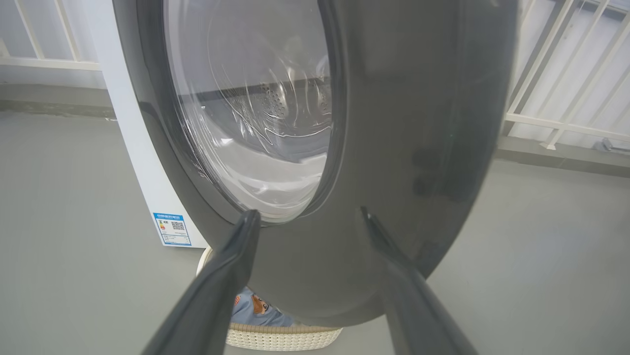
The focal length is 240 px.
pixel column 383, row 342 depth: 480 millimetres
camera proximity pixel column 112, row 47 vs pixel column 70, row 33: pixel column 112, row 47
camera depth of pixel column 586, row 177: 1185 millimetres
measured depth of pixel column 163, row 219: 534 millimetres
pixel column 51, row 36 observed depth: 941 millimetres
